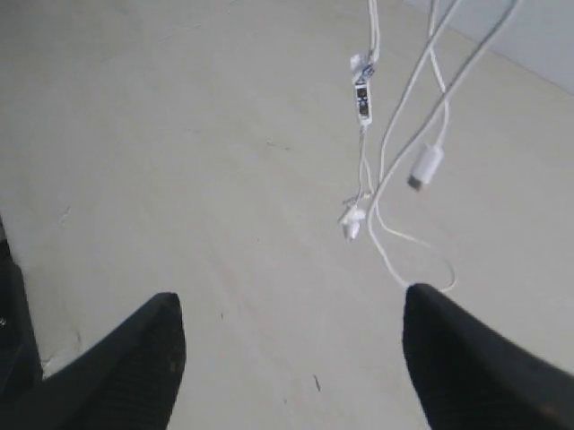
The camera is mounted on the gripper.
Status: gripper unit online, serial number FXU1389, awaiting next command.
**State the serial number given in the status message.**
FXU1389

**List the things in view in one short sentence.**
White cables with connectors hang in front of a pale, marked surface, with two dark gripper fingers at the bottom and a dark object at the left edge.

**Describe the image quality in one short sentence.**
The image is soft and slightly blurry, with muted, dim lighting.

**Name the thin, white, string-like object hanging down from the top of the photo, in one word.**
Cable

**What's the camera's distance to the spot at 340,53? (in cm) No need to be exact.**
~70 centimeters

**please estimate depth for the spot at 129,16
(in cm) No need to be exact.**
~85 centimeters

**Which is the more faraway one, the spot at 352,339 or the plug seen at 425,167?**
The plug seen at 425,167

